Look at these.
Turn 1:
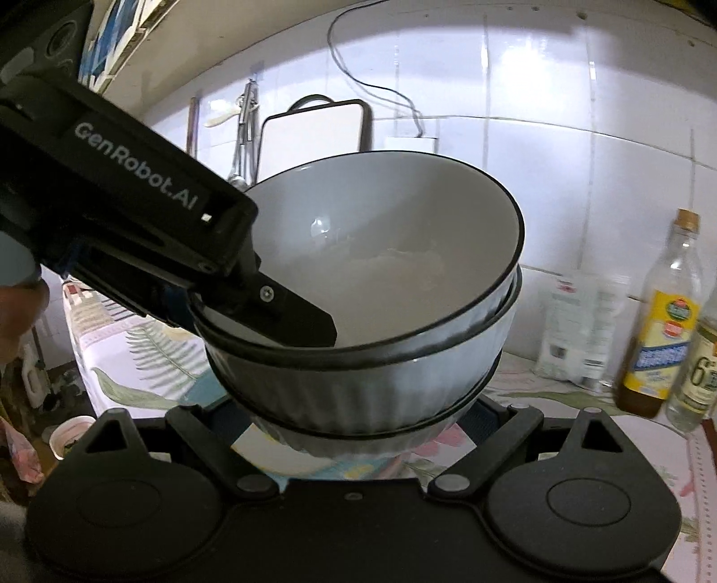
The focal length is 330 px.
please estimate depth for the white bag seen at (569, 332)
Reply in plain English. It's about 0.355 metres away.
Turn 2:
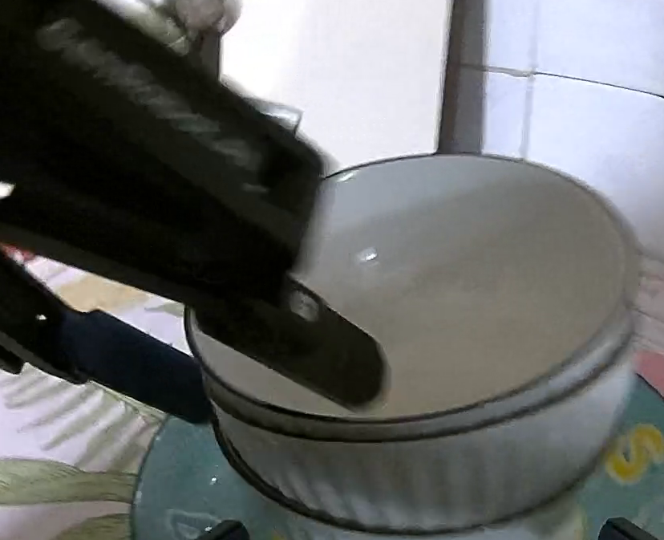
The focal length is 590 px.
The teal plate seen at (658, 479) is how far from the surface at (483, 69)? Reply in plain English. About 0.369 metres, straight-line.
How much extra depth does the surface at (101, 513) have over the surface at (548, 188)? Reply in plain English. 0.069 metres farther.
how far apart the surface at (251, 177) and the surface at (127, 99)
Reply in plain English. Roughly 0.020 metres.
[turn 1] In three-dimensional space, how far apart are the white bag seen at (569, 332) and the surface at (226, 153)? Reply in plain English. Just about 0.828 metres.
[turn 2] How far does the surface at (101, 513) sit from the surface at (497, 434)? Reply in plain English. Straight line: 0.201 metres.
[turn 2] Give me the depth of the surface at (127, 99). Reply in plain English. It's 0.071 metres away.
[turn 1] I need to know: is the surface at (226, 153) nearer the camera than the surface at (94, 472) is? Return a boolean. false
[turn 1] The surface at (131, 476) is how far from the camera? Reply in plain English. The surface at (131, 476) sits about 0.051 metres away.
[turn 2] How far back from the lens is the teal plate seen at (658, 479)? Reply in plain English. The camera is 0.178 metres from the teal plate seen at (658, 479).
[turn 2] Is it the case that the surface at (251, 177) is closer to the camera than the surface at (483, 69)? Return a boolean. true
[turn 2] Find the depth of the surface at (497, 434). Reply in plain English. Roughly 0.108 metres.
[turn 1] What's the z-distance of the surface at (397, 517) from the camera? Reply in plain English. The camera is 0.049 metres from the surface at (397, 517).
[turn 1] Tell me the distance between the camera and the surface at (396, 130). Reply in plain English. Its depth is about 0.466 metres.
